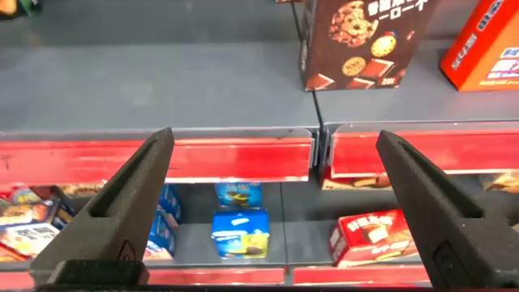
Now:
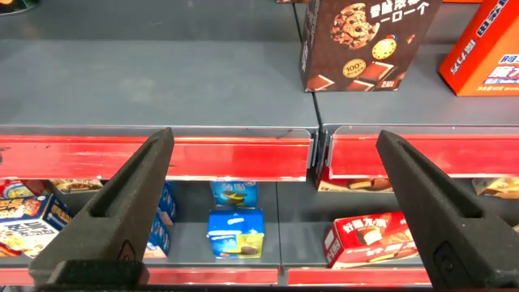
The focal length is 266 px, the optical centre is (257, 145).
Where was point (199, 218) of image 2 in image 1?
[204, 219]
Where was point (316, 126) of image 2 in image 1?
[317, 126]
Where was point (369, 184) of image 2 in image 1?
[374, 181]
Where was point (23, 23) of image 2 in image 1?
[26, 30]
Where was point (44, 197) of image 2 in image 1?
[51, 202]
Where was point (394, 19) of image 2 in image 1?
[393, 16]
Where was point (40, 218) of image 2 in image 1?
[48, 223]
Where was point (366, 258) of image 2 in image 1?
[372, 256]
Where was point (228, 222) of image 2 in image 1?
[232, 223]
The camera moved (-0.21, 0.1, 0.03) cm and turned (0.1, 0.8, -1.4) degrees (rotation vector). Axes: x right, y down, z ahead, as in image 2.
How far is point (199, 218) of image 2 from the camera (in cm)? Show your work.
Match in image 1: (204, 219)
Lens distortion: small
Corrected for the turn = (204, 219) rotated by (-0.1, -0.8, 1.4) degrees = (198, 218)
Disparity in x = 198 - 199 = -1 px, too small to triangulate
Depth: about 58.6 cm
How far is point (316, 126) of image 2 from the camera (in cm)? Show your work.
Match in image 1: (317, 126)
Lens distortion: small
Corrected for the turn = (317, 126) rotated by (-0.1, -0.8, 1.4) degrees = (314, 128)
Disparity in x = 314 - 316 = -2 px, too small to triangulate
Depth: about 22.0 cm
